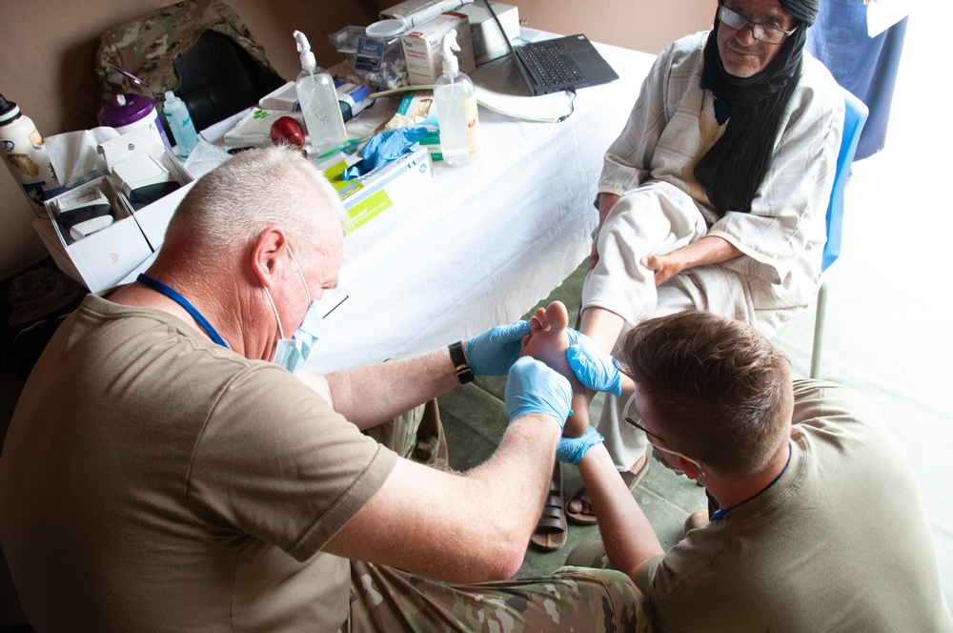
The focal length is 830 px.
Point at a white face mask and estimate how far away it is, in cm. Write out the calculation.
Pixel: (301, 336)
Opposite edges: (290, 247), (293, 373)
Size in the image = √((293 − 290)² + (373 − 247)²) = 126 px
Real size ≈ 16.2 cm
Depth = focal length × real size / size in the image = 830 × 16.2 / 126 = 106.7 cm
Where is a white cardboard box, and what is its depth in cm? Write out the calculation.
Pixel: (164, 204)
Opposite edges: (131, 132), (161, 244)
Size in the image = √((161 − 131)² + (244 − 132)²) = 116 px
Real size ≈ 17.1 cm
Depth = focal length × real size / size in the image = 830 × 17.1 / 116 = 122.4 cm
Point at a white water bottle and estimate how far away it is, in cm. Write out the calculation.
Pixel: (456, 109)
Opposite edges: (448, 32), (462, 164)
Size in the image = √((462 − 448)² + (164 − 32)²) = 133 px
Real size ≈ 21.6 cm
Depth = focal length × real size / size in the image = 830 × 21.6 / 133 = 134.8 cm
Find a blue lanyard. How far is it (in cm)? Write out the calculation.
Pixel: (184, 304)
Opposite edges: (141, 273), (228, 344)
Size in the image = √((228 − 141)² + (344 − 273)²) = 112 px
Real size ≈ 12.2 cm
Depth = focal length × real size / size in the image = 830 × 12.2 / 112 = 90.4 cm
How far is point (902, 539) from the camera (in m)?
0.878
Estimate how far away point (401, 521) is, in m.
0.824
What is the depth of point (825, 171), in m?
1.277
